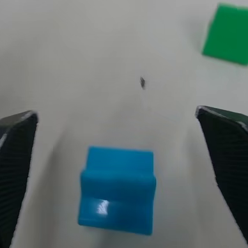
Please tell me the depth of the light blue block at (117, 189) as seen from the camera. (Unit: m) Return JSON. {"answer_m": 0.101}
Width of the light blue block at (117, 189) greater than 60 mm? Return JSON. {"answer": false}
